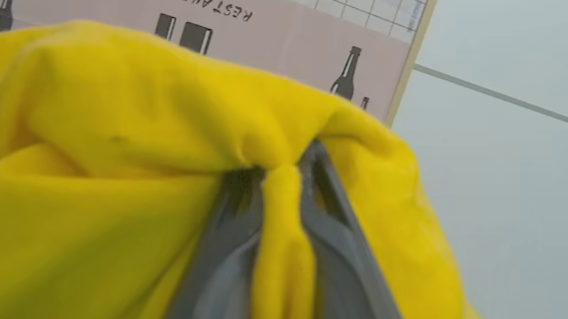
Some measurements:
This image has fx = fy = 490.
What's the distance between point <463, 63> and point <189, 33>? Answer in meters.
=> 1.033 m.
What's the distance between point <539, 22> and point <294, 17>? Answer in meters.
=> 1.114 m.
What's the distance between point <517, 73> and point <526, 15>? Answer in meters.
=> 0.182 m.
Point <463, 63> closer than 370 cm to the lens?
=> Yes.
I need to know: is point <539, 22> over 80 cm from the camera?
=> Yes.
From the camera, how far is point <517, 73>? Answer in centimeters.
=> 156.5 cm.
